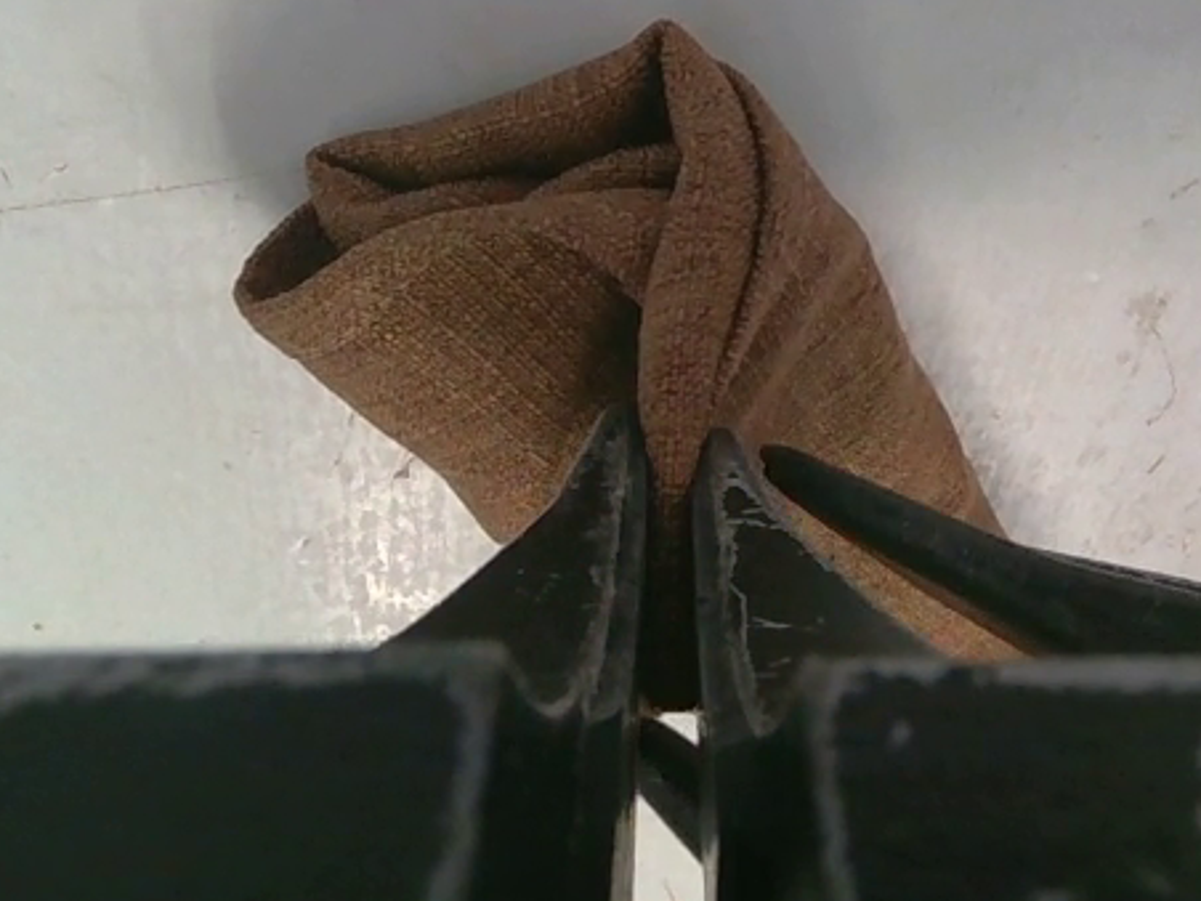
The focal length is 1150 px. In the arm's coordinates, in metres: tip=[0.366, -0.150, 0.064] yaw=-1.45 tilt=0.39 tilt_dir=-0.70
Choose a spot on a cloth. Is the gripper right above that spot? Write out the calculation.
Cloth: pixel (580, 248)
Spot straight below the gripper: (590, 242)
Offset right in the picture ~ -0.010 m
Offset up in the picture ~ 0.025 m
Picture right, in the arm's axes = (cos(yaw), sin(yaw)) = (cos(-1.45), sin(-1.45)) = (0.121, -0.993)
Picture up, in the arm's axes = (-sin(yaw), cos(yaw)) = (0.993, 0.121)
Move = offset right * picture right + offset up * picture up = -0.010 * (0.121, -0.993) + 0.025 * (0.993, 0.121) = (0.024, 0.013) m
Goal = tip + move = (0.366, -0.150) + (0.024, 0.013) = (0.390, -0.137) m
Distance to move = sqrt(0.024**2 + 0.013**2) = 0.027 m
Lined up (within 0.02 m)? 0.027 >= 0.02, so no
